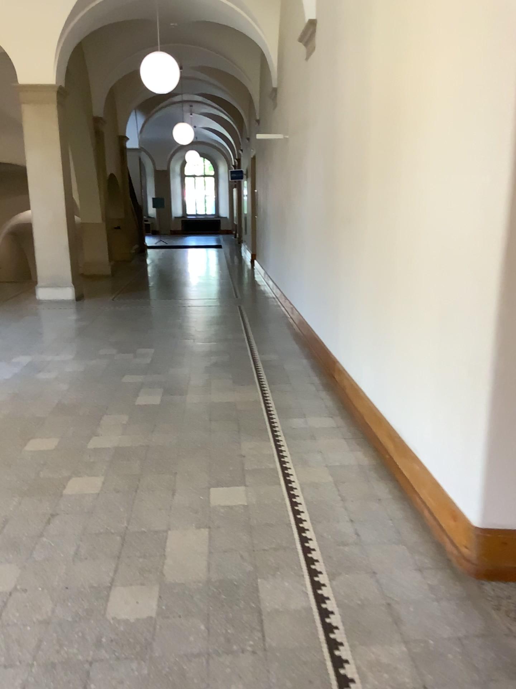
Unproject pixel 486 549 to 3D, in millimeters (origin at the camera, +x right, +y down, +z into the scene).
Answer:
(940, 867, 2338)

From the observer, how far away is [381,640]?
2.05 m

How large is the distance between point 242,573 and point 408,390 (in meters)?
1.34

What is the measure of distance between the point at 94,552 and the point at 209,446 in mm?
1221

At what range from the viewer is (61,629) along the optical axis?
2096mm

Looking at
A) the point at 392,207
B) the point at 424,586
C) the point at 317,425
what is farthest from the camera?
the point at 317,425

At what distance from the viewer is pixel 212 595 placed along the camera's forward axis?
2285 mm

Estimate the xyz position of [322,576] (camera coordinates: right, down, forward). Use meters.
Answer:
(0.28, 1.00, 2.40)

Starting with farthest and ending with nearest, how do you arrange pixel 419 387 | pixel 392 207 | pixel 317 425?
pixel 317 425, pixel 392 207, pixel 419 387

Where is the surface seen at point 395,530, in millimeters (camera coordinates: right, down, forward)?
(661, 924, 2732)

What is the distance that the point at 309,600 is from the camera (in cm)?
226

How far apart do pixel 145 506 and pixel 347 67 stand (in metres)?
3.46

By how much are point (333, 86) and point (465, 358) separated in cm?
330

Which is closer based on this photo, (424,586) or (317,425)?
(424,586)

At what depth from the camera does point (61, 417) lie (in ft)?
13.7

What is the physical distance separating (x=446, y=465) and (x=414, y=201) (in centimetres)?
135

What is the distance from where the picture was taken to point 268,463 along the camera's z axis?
3453 millimetres

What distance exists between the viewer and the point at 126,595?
7.50 feet

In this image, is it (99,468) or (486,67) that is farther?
(99,468)

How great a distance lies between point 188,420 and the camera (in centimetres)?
415

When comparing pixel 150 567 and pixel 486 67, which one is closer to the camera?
pixel 486 67

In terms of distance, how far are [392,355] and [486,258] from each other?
128 cm

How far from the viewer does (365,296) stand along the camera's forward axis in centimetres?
400
